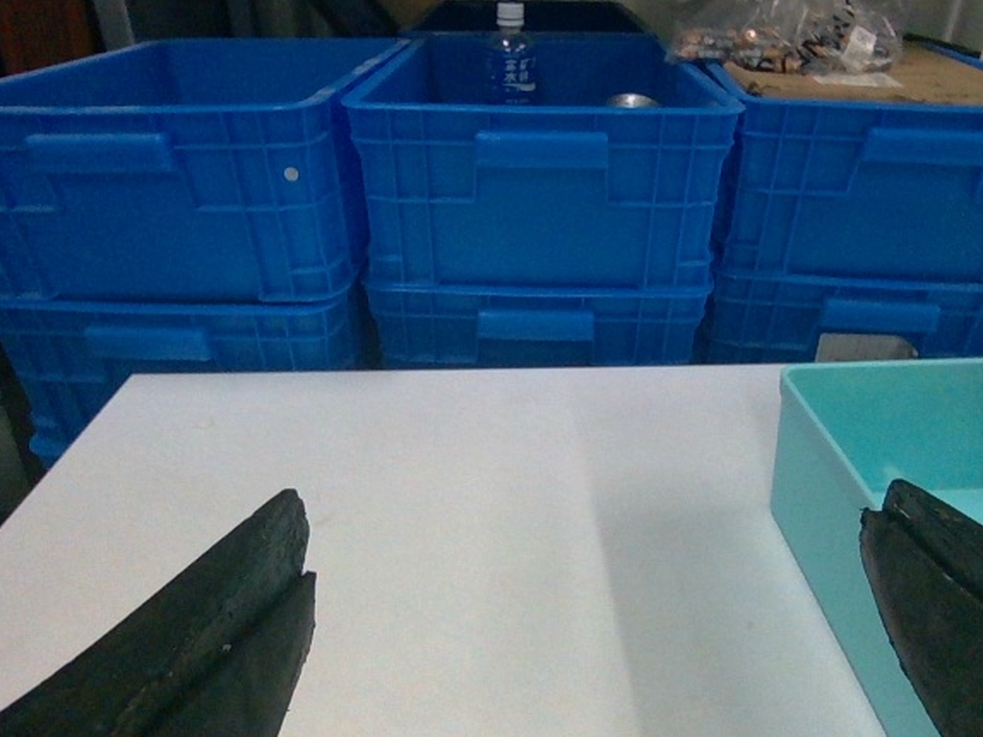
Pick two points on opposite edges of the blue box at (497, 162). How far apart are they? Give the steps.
Physical span ≈ 28.8 cm
Opposite edges: (363, 162), (721, 162)
Apparent span = 721 - 363 = 358 px
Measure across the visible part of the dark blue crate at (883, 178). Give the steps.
Physical span ≈ 15.8 cm
Opposite edges: (877, 278), (889, 103)
Apparent span = sqrt((889 - 877)^2 + (278 - 103)^2) = 175 px
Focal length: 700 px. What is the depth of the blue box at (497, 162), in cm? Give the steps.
Depth = focal length * physical span / apparent span = 700 * 28.8 / 358 = 56.3 cm
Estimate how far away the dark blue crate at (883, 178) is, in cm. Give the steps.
Depth = focal length * physical span / apparent span = 700 * 15.8 / 175 = 63.2 cm
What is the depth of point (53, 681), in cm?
6.6
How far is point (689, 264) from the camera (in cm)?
60.4
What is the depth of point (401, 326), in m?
0.634
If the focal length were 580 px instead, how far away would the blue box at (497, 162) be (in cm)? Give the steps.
Depth = focal length * physical span / apparent span = 580 * 28.8 / 358 = 46.7 cm
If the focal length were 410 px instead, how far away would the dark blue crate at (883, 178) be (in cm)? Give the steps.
Depth = focal length * physical span / apparent span = 410 * 15.8 / 175 = 37.0 cm
